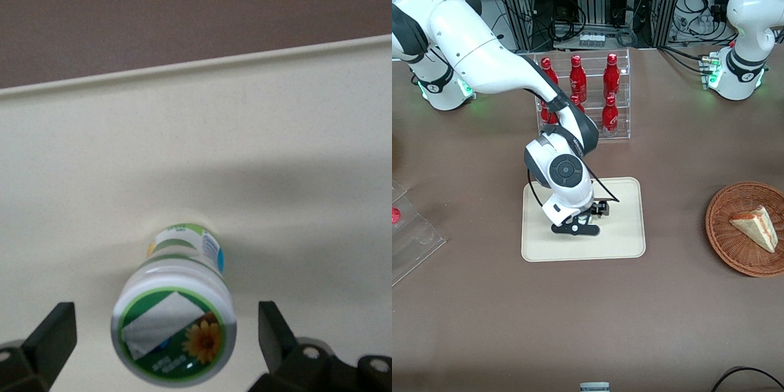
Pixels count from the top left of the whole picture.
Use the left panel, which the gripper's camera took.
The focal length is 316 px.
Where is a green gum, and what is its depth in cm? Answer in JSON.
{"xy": [175, 327], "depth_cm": 12.1}
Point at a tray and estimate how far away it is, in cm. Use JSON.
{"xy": [46, 164], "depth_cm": 21.1}
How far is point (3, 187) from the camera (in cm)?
21.6
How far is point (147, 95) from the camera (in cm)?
20.0
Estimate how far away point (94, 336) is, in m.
0.234
